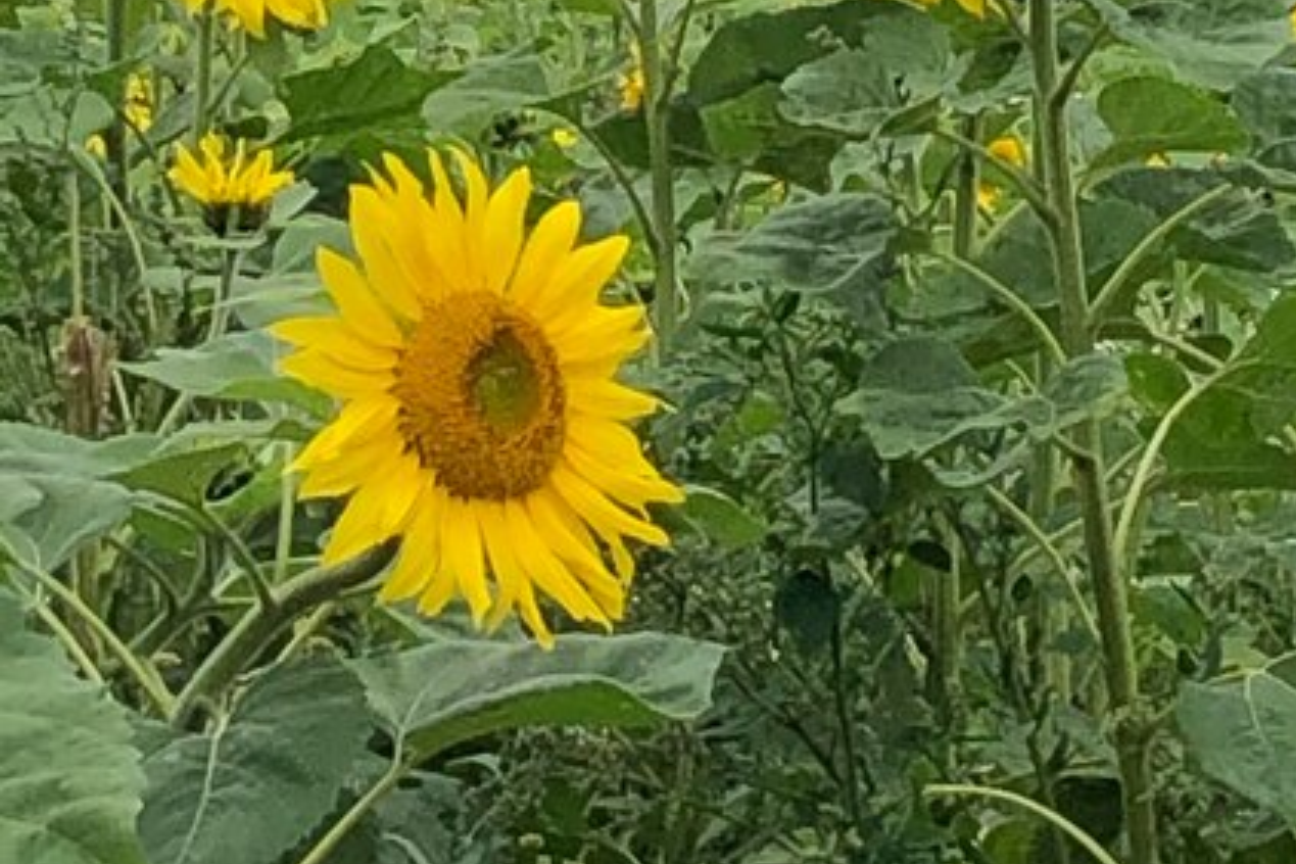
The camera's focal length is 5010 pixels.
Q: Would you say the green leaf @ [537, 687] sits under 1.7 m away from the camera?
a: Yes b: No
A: b
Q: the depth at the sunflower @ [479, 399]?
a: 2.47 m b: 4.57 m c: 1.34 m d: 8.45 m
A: a
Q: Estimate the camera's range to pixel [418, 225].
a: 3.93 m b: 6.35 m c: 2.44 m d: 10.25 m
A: c
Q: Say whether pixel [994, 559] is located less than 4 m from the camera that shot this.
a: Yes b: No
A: a
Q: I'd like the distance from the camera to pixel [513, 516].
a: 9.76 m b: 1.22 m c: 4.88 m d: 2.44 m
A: d
